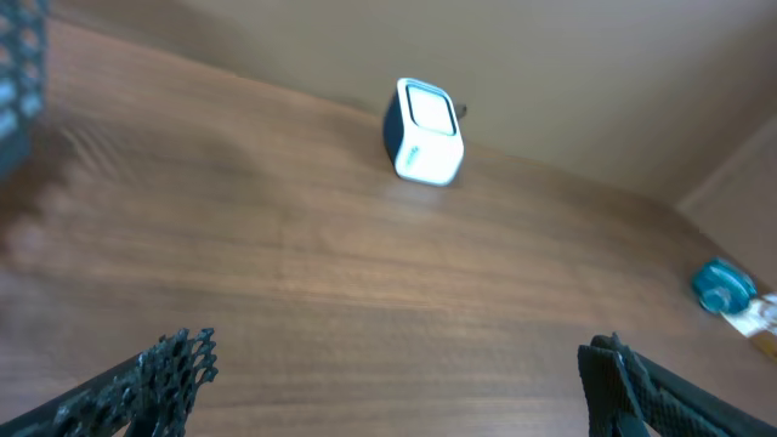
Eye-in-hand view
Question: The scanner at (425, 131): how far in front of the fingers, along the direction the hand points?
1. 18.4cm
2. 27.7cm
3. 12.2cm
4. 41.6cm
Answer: 4

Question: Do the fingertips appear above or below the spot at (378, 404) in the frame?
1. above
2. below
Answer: 1

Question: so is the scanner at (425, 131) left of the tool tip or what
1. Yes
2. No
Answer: 2

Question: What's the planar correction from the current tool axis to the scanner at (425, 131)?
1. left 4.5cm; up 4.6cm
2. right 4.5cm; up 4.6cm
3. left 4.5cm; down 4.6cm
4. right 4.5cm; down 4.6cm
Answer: 4

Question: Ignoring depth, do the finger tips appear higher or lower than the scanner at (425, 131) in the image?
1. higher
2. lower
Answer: 2

